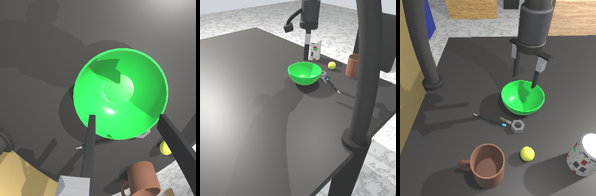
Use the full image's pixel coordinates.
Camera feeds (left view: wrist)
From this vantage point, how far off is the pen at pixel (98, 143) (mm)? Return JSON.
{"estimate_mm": 282}

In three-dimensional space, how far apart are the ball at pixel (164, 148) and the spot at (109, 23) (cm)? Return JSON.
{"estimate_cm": 29.9}

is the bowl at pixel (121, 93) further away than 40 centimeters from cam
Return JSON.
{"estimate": false}

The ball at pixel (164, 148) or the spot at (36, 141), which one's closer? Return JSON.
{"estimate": "ball at pixel (164, 148)"}

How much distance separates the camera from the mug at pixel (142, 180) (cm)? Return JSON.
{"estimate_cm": 25.1}

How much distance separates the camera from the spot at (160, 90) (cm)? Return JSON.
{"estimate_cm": 19.6}

